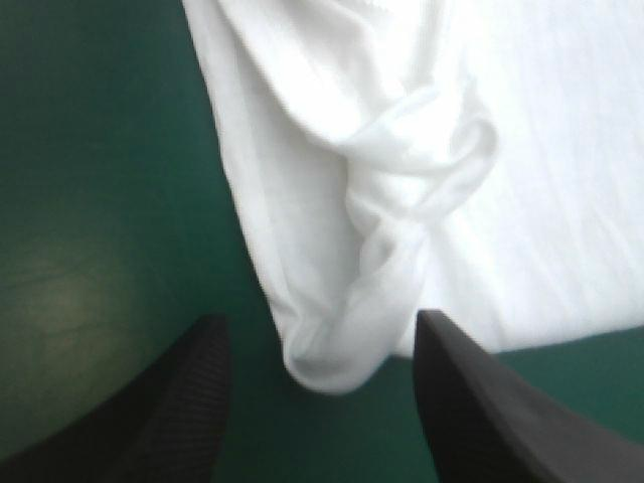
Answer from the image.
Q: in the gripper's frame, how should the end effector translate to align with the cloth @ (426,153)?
3.4 centimetres right, 3.4 centimetres up
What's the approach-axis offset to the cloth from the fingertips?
roughly 5.8 centimetres
